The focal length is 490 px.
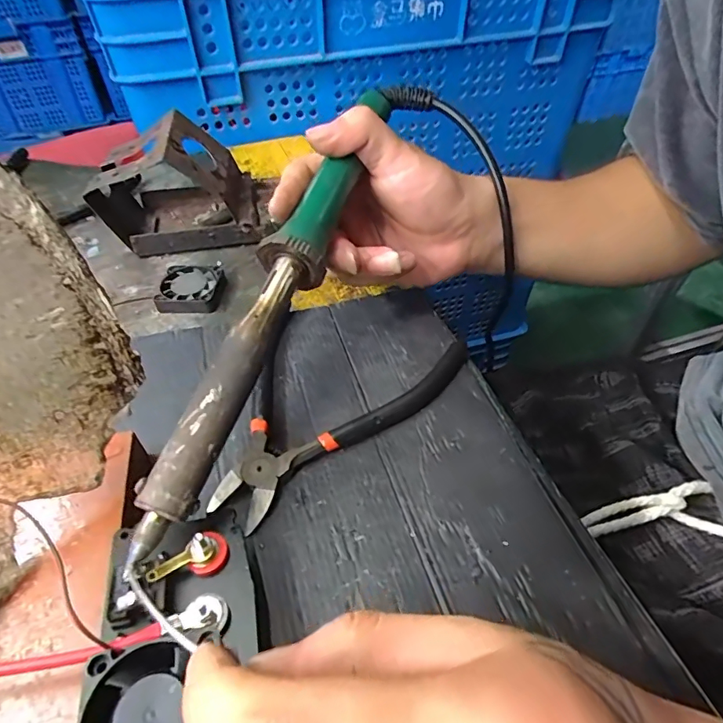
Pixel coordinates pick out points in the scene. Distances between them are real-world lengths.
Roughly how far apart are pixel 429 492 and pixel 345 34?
1.531 feet

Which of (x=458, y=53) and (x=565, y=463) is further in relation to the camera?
(x=458, y=53)

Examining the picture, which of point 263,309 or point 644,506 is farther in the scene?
point 644,506

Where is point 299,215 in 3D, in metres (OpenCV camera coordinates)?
(-0.030, -0.070, 0.233)

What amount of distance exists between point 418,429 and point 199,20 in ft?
1.431

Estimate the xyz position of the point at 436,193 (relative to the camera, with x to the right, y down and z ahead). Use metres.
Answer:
(0.040, -0.090, 0.262)

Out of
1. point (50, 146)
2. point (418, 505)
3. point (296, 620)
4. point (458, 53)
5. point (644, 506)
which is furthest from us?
point (50, 146)

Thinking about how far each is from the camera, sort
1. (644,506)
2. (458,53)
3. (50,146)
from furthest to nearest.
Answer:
(50,146)
(458,53)
(644,506)

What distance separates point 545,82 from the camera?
59.2 cm

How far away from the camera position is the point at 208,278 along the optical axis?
13.51 inches

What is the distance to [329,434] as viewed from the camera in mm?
249

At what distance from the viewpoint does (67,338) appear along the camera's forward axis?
0.189m

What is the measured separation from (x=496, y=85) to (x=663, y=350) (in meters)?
0.844

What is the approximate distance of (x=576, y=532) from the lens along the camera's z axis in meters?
0.224

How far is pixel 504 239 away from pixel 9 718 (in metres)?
0.312

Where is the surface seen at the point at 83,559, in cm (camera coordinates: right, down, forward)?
(-11.0, 7.9, 19.4)

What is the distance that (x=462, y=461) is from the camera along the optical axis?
9.70 inches

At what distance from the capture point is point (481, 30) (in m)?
0.527

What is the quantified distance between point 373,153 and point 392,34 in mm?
343

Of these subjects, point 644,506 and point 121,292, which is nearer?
point 644,506

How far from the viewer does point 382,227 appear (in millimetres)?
300

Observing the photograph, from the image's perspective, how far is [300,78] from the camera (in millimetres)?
512

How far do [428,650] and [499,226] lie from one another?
0.235 meters
